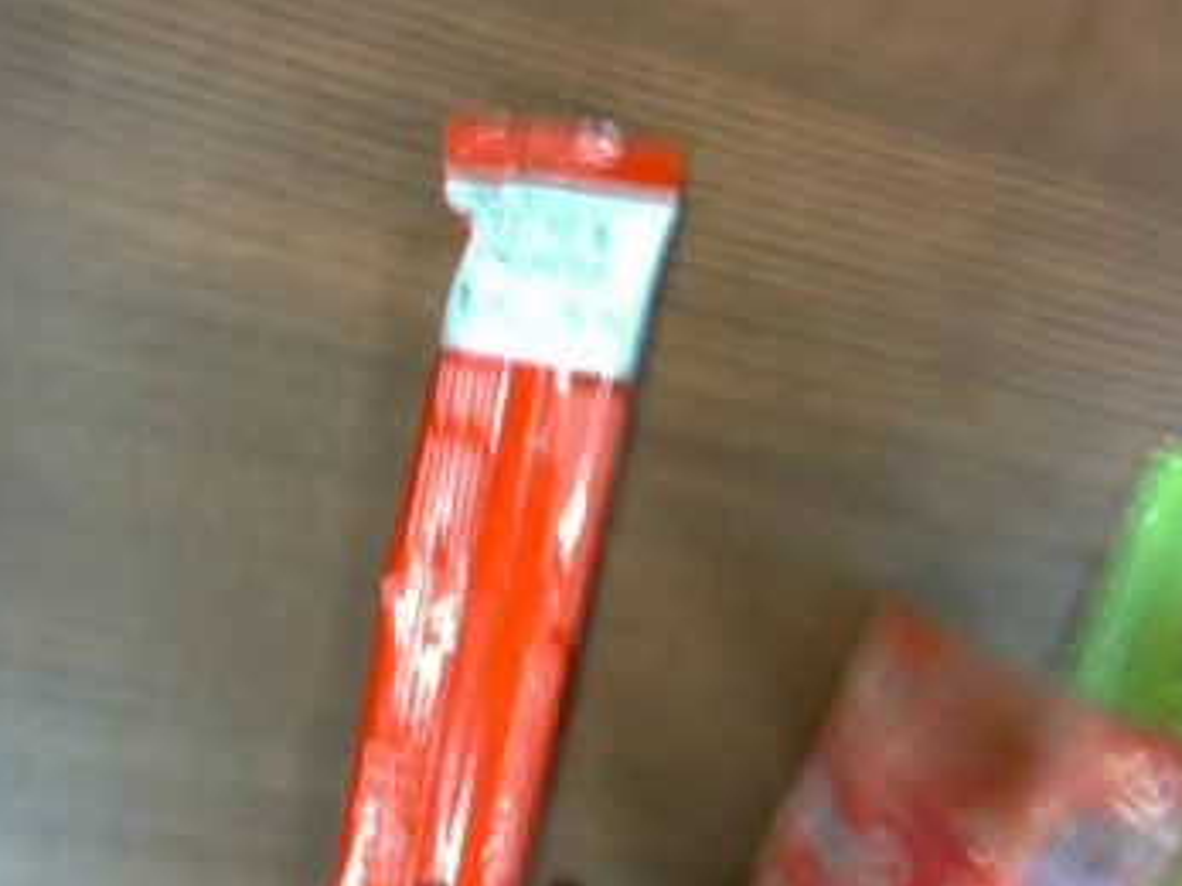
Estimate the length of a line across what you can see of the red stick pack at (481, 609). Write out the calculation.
Physical span ≈ 3.0 cm
Edge pixels: (383, 593), (578, 626)
Span in the image = √((578 - 383)² + (626 - 593)²) = 198 px
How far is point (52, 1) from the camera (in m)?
0.149
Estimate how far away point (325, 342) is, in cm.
16.1
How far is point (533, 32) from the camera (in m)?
0.155
